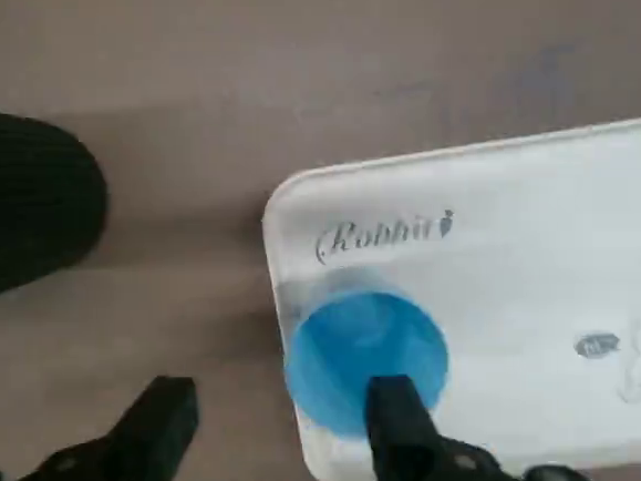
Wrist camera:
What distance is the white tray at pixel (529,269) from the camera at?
27 centimeters.
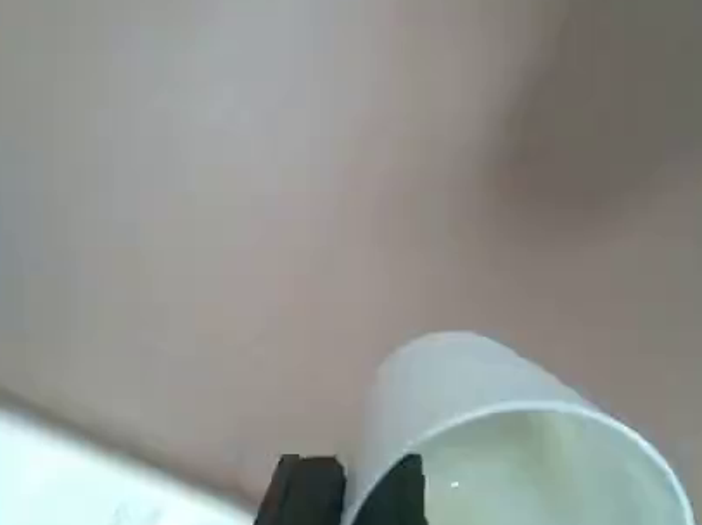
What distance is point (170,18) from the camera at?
30 centimeters.
